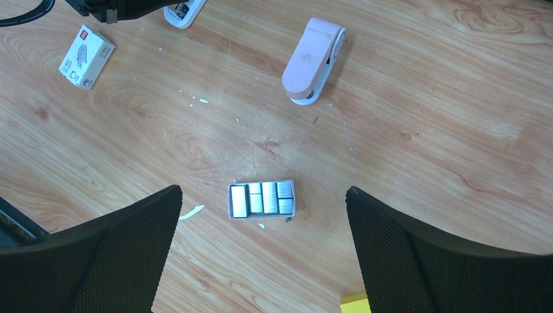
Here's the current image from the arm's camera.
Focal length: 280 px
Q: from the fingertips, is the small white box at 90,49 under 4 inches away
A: No
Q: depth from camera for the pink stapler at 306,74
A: 7.8 inches
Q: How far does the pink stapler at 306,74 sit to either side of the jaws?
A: 1.1 inches right
